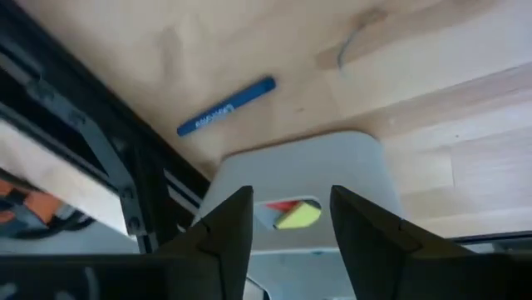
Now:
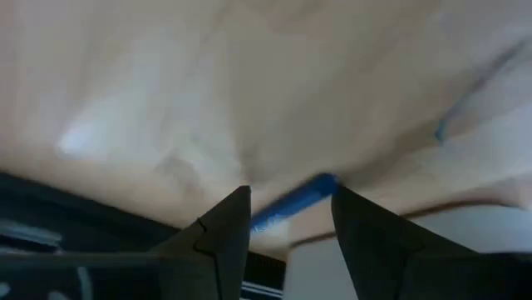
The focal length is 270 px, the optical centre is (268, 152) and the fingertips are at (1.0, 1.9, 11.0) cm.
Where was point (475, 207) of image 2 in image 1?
[354, 134]
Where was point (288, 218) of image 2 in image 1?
[231, 112]
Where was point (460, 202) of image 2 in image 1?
[345, 127]
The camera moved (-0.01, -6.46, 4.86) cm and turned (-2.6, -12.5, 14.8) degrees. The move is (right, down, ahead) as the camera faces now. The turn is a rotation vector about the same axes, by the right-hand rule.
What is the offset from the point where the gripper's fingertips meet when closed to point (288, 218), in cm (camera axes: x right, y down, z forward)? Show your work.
Same point in image 1: (231, 112)
Lens distortion: small
Corrected for the turn = (231, 112) rotated by (2.6, 12.5, -14.8) degrees = (279, 103)
Shift in y = 103 − 218 = -115 px
Pixels from centre = 103 − 152 = -49 px
Depth = (focal length × move down − pixels from centre × move ahead) ÷ shift = (270 × (-6.46) − (-49) × 4.86) ÷ (-115) = (-1744.2 − (-238.14)) ÷ (-115) = -1506.06 ÷ (-115) = 13.1 cm
Right of the camera = (x − centre x) × depth ÷ focal length = (288 − 268) × 13.1 ÷ 270 = 1.0 cm
Down from the camera = (y − centre y) × depth ÷ focal length = (218 − 152) × 13.1 ÷ 270 = 3.2 cm
From the fingertips = (right, down, depth) − fingertips = (1.0, 3.2, 13.1) − (1.0, 1.9, 11.0) = (0.0, 1.3, 2.1) cm
If I closed now, would that point be between the fingertips? no
